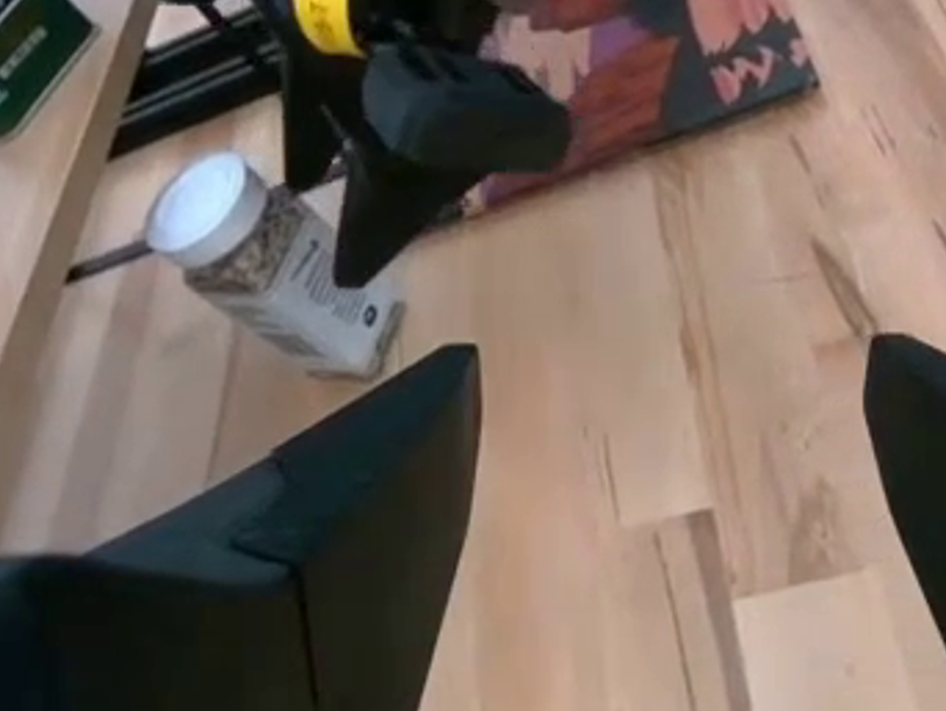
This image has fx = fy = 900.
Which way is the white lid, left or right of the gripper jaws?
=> left
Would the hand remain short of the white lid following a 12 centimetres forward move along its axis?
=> yes
